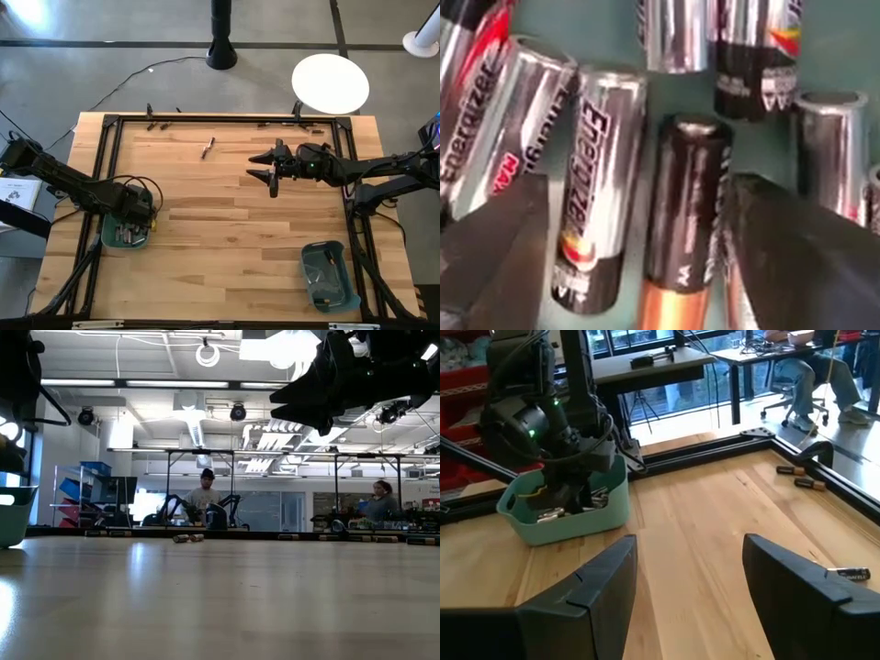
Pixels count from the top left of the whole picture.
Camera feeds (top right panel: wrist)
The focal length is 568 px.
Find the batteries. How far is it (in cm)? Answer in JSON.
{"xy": [610, 115], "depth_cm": 9.9}
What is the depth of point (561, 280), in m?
0.109
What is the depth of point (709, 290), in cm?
11.3
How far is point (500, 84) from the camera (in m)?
0.100
